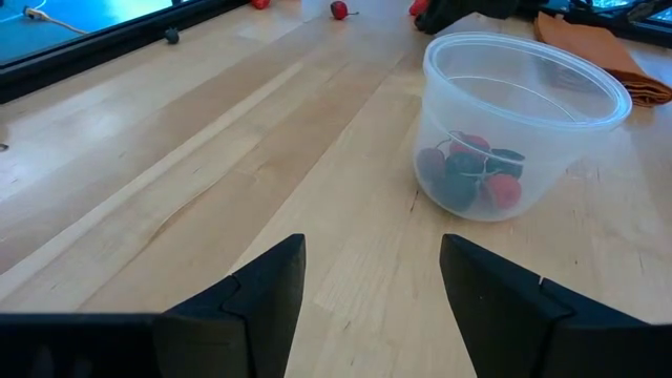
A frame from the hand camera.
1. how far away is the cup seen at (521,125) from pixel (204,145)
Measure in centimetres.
about 21.4 centimetres
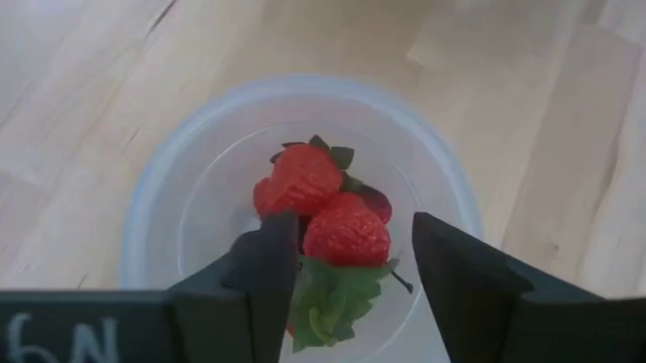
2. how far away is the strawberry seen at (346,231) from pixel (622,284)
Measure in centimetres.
about 18.2 centimetres
